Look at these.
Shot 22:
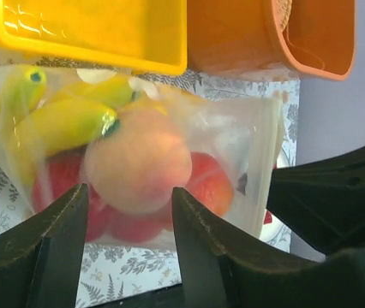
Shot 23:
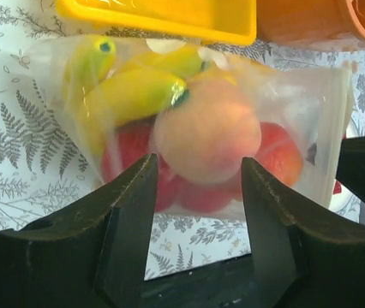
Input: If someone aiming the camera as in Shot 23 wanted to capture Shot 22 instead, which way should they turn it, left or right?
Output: right
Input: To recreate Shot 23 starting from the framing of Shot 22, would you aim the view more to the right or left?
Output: left
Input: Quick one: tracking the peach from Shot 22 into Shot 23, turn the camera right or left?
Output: right
